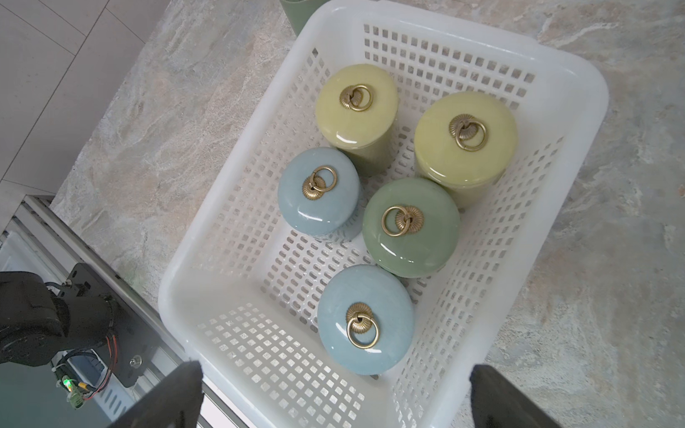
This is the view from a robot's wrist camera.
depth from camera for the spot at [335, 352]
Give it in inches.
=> The spot at [335, 352] is at a depth of 9.2 inches.
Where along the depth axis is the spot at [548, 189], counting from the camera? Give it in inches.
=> The z-distance from the camera to the spot at [548, 189] is 8.1 inches.
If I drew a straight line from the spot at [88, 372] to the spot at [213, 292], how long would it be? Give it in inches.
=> The direct distance between the spot at [88, 372] and the spot at [213, 292] works out to 9.8 inches.
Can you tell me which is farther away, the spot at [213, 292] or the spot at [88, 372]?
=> For the spot at [213, 292] versus the spot at [88, 372], the deeper object is the spot at [88, 372].
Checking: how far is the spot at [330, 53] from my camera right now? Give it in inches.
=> The depth of the spot at [330, 53] is 12.1 inches.
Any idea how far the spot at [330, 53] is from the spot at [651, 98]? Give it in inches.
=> Measured point to point, the spot at [330, 53] and the spot at [651, 98] are 13.2 inches apart.
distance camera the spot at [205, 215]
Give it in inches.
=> The distance between the lens and the spot at [205, 215] is 10.9 inches.
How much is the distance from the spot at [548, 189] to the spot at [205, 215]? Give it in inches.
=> Measured point to point, the spot at [548, 189] and the spot at [205, 215] are 11.6 inches apart.
